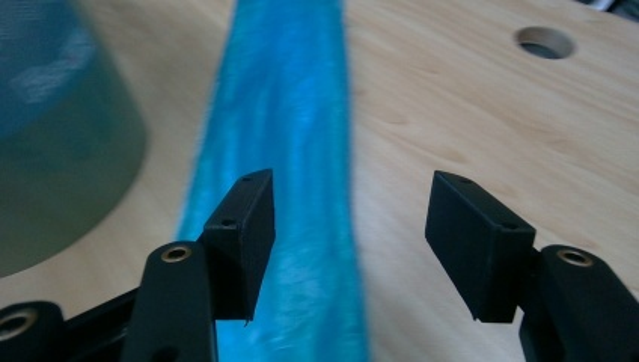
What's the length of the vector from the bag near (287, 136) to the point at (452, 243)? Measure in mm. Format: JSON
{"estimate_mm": 160}

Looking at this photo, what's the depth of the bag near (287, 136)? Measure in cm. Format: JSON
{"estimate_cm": 22.9}

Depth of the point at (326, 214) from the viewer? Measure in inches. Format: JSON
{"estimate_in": 7.8}

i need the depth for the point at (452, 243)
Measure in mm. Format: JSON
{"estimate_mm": 87}

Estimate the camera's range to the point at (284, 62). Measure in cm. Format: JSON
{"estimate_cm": 27.1}

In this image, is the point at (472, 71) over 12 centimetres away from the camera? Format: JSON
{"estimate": true}

